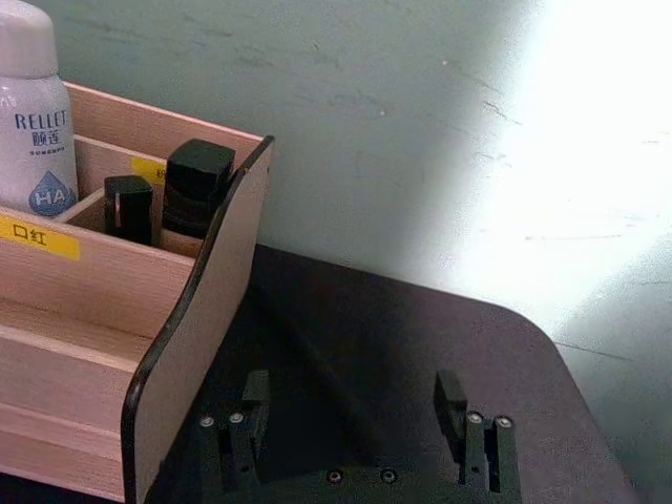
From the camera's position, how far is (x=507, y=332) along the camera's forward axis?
0.410 metres

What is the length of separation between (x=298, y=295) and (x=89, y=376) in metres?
0.213

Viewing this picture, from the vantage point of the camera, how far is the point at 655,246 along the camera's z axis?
0.403 m

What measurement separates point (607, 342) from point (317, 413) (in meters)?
0.383

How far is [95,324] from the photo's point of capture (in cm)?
23.4

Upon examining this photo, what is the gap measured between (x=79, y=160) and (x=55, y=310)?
0.295ft

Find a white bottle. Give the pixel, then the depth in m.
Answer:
(32, 117), 0.196 m

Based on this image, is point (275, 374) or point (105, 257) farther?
point (275, 374)

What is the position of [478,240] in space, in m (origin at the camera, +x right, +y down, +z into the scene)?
(0.145, -0.011, 0.415)

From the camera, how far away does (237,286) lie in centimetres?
30.7

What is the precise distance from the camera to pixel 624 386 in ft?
1.671

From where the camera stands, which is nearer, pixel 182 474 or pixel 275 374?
pixel 182 474

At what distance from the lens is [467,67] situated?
0.331m

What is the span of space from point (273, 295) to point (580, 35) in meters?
0.318

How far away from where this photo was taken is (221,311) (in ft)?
0.883

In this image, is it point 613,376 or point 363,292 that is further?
point 613,376

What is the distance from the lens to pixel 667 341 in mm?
467

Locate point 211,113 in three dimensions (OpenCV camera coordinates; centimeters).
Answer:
(-10.9, -12.3, 36.7)
